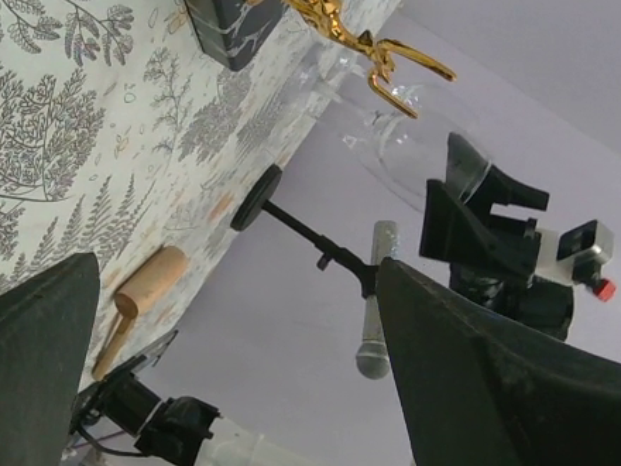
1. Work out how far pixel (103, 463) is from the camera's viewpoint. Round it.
102 cm
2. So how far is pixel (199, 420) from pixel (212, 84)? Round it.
55 cm
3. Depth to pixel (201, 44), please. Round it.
26 cm
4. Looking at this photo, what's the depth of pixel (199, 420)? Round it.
74 cm
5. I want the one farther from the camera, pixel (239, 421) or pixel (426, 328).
pixel (239, 421)
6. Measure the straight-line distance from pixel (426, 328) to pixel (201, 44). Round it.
20 cm
